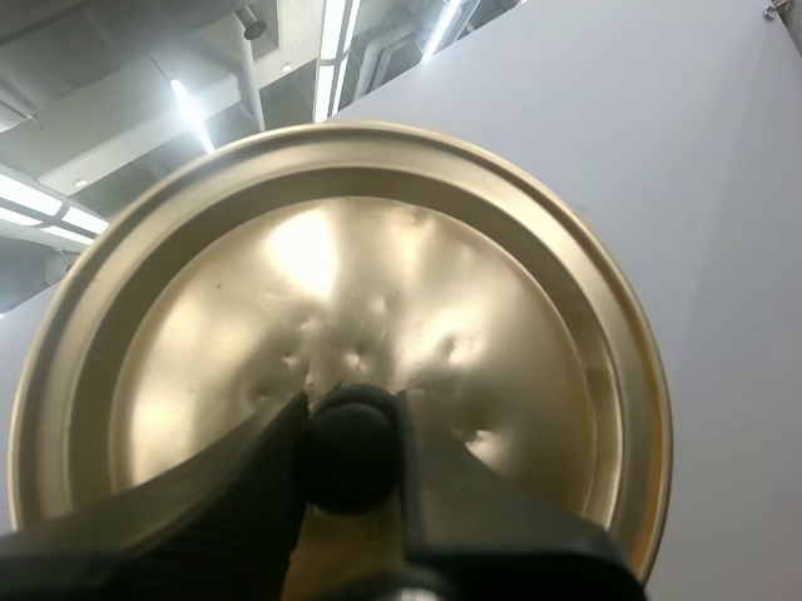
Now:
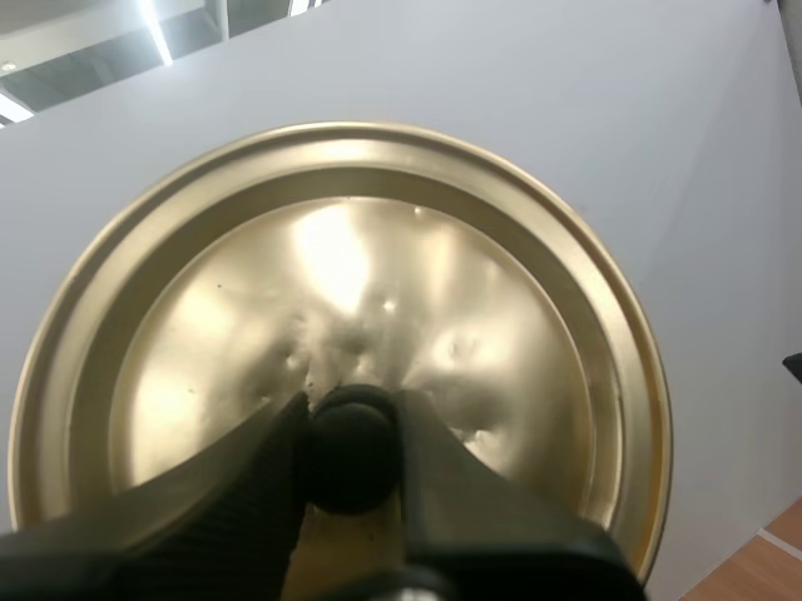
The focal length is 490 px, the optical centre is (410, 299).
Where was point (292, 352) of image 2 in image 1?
moved
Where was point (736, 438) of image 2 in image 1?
out of view
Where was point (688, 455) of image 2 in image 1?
[777, 478]
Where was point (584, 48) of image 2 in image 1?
[592, 95]
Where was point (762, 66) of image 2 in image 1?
[777, 77]
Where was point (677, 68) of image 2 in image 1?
[688, 95]
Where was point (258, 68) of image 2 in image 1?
hidden
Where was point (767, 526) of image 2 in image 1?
out of view
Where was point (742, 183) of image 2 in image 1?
[779, 192]
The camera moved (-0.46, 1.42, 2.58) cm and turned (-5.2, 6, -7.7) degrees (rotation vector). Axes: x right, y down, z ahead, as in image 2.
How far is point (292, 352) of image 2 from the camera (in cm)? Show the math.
In image 1: it moved, so can't triangulate
Depth ~ 15.1 cm
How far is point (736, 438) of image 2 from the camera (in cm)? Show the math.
In image 1: out of view, so can't triangulate
Depth ~ 62.3 cm
